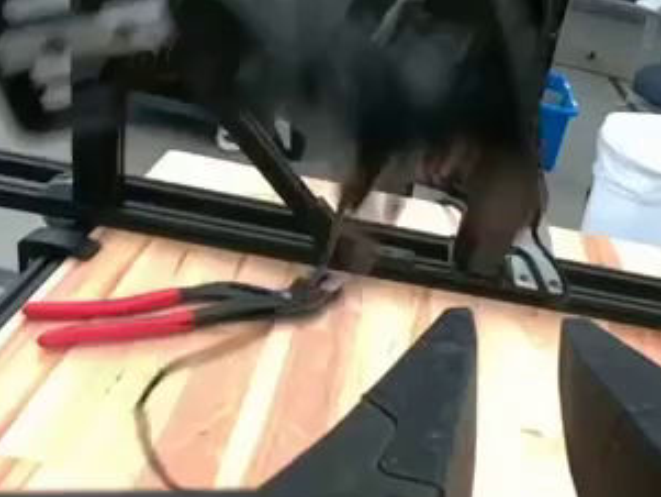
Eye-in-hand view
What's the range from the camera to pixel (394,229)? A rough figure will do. 73 cm
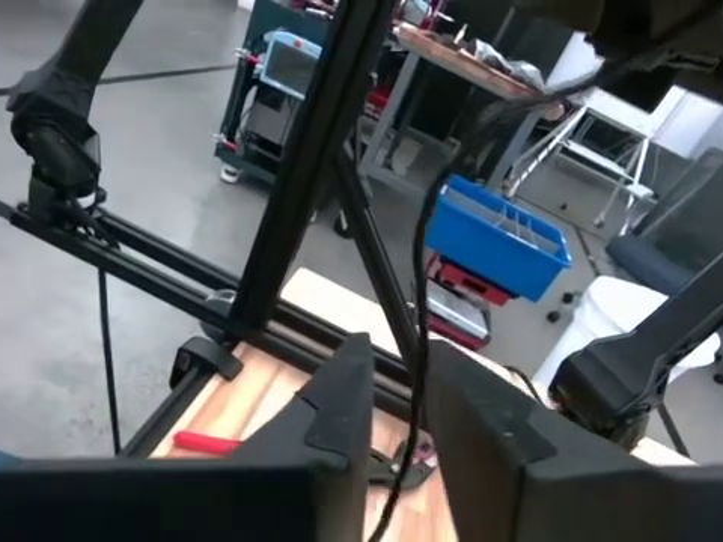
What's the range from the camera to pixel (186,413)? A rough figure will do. 42 cm
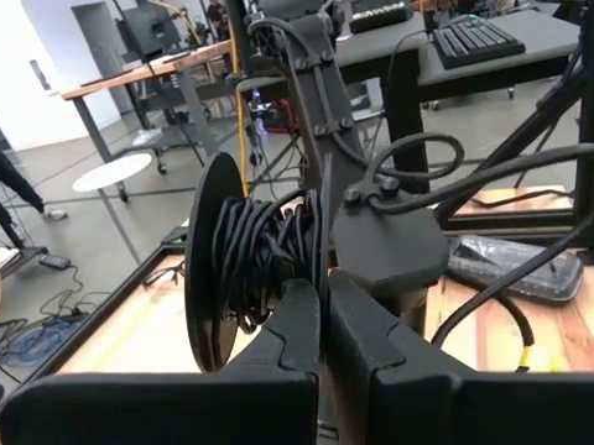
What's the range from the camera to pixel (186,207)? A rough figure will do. 306 cm
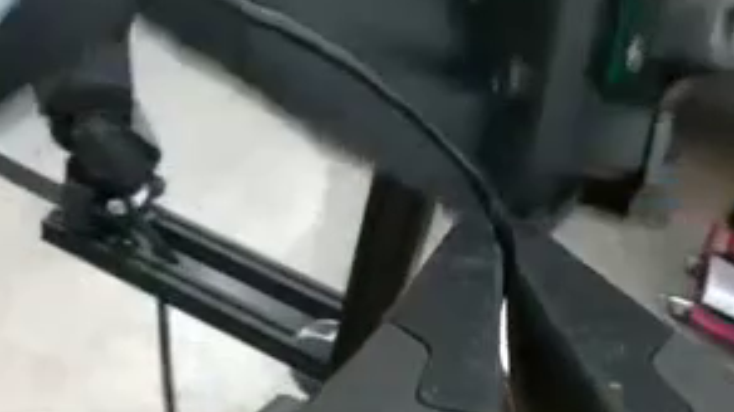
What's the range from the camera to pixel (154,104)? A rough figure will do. 246 cm
